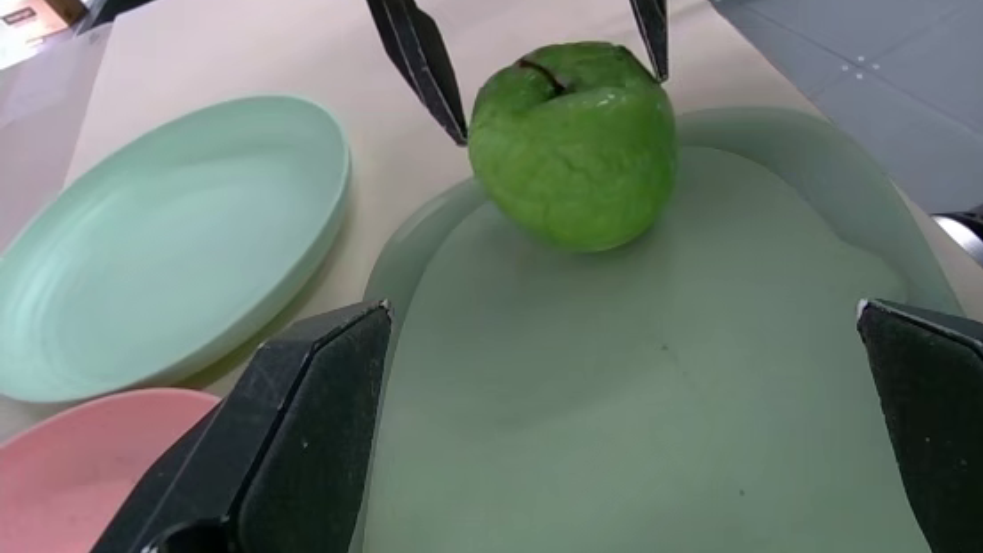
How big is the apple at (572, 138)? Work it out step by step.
True size: about 7.0 cm
Opposite edges: (572, 43), (572, 249)
Size in pixels = 249 - 43 = 206 px
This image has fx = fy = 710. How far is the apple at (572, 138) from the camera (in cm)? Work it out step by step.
Distance = focal length * true size / size in pixels = 710 * 7.0 / 206 = 24.1 cm
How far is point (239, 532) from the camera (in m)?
0.059
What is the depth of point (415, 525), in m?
0.218
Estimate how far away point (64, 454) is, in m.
0.264
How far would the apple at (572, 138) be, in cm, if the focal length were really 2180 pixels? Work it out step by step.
Distance = focal length * true size / size in pixels = 2180 * 7.0 / 206 = 74.1 cm
